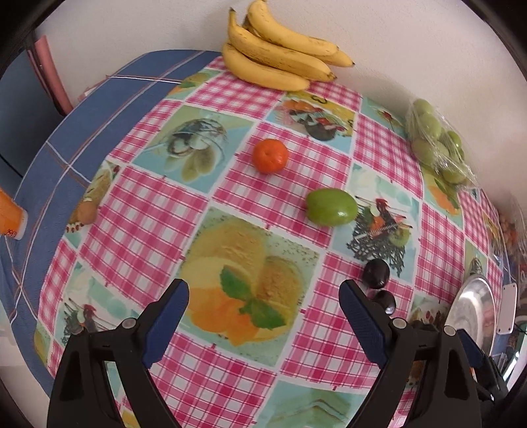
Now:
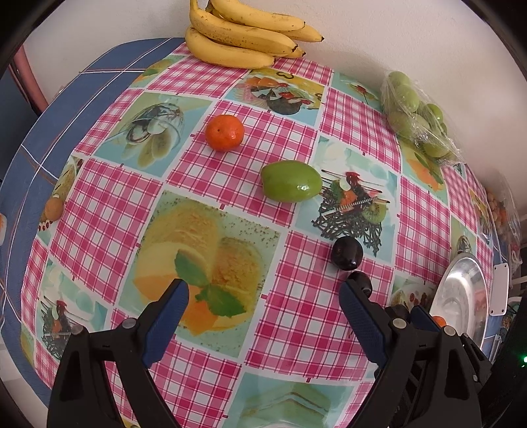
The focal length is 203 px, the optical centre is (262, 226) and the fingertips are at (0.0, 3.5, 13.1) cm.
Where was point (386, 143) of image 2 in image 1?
[410, 171]
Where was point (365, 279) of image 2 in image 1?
[391, 297]
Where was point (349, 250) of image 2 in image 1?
[379, 271]
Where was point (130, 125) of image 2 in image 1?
[170, 137]
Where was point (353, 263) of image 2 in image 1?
[381, 283]
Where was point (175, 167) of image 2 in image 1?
[220, 184]
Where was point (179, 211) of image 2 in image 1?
[225, 228]
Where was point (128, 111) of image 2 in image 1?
[167, 122]
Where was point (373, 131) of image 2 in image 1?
[399, 158]
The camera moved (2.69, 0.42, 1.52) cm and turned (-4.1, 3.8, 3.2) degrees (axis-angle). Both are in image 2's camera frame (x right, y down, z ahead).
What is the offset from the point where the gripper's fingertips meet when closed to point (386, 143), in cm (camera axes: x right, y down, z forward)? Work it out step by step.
In image 1: (410, 171)
Lens distortion: too large to triangulate
Estimated depth ~ 22.9 cm
Right of the camera ~ 17.4 cm
Down from the camera ~ -11.6 cm
Offset = (right, down, depth) - fingertips = (17.4, -11.6, 22.9) - (0.0, 3.5, 13.1) = (17.4, -15.1, 9.8) cm
Between the fingers? no
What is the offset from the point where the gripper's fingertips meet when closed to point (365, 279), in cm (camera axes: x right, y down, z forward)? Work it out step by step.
In image 1: (391, 297)
Lens distortion: too large to triangulate
Estimated depth ~ 15.6 cm
Right of the camera ~ 9.0 cm
Down from the camera ~ 4.6 cm
Offset = (right, down, depth) - fingertips = (9.0, 4.6, 15.6) - (0.0, 3.5, 13.1) = (9.0, 1.1, 2.5) cm
Between the fingers? no
